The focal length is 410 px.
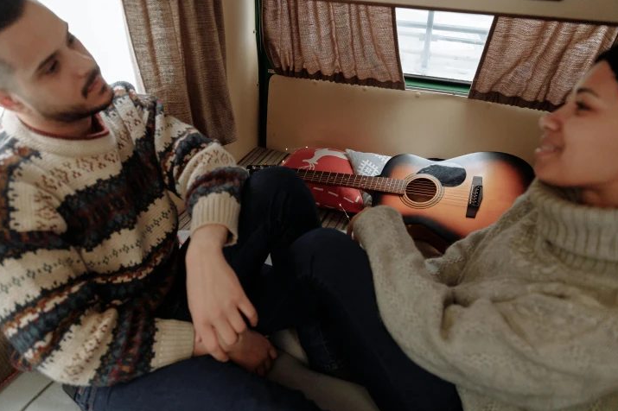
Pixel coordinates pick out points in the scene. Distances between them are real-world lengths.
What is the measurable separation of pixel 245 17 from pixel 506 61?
3.68 ft

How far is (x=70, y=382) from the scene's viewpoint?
670 millimetres

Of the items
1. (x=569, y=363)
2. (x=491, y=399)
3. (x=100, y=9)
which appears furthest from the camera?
(x=100, y=9)

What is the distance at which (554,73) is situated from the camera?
1603 millimetres

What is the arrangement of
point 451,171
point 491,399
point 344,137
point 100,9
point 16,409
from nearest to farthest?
point 491,399
point 16,409
point 100,9
point 451,171
point 344,137

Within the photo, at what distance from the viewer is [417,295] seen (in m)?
0.68

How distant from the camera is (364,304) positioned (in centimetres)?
73

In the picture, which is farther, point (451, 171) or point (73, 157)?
point (451, 171)

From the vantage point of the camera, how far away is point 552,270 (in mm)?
664

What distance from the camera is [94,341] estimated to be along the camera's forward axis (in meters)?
0.66

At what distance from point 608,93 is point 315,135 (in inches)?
60.4

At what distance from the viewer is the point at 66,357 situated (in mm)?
640

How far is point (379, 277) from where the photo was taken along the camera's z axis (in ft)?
2.39

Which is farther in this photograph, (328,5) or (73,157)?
(328,5)

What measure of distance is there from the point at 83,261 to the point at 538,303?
0.76m

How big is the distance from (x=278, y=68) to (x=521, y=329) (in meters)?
1.71

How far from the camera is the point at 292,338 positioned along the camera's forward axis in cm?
94

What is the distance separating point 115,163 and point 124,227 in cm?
12

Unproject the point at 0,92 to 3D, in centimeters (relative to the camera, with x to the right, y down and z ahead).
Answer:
(-47, -17, 64)

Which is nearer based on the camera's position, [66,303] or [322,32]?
[66,303]

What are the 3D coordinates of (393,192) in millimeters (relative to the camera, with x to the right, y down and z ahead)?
(321, -47, 1556)

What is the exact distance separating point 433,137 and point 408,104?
186mm

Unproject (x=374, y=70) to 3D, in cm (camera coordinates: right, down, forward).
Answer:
(30, -61, 187)
